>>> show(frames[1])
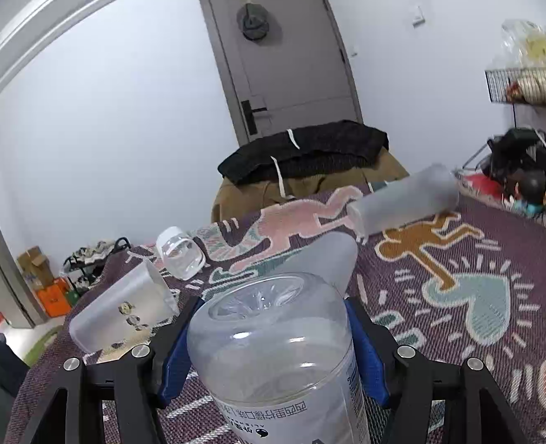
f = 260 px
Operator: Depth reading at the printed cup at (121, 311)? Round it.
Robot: About 25 centimetres.
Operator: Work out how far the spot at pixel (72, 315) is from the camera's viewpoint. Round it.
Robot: About 29 centimetres.
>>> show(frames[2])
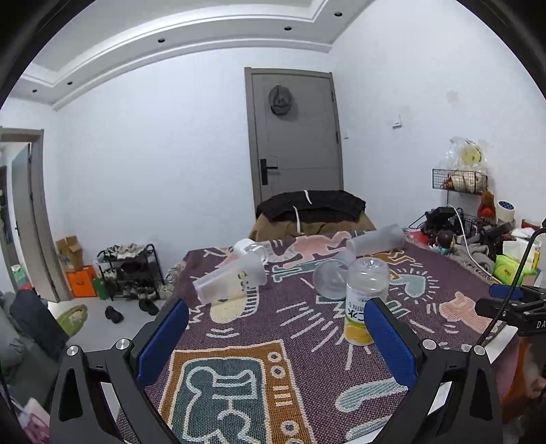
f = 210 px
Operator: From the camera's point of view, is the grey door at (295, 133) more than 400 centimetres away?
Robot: No.
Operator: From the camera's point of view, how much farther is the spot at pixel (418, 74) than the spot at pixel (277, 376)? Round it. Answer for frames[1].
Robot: About 82 centimetres.
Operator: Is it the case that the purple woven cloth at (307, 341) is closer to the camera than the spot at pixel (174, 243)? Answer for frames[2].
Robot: Yes.
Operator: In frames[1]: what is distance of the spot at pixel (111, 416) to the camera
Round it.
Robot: About 16 centimetres.
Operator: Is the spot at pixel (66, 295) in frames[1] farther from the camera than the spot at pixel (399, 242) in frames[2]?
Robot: Yes.
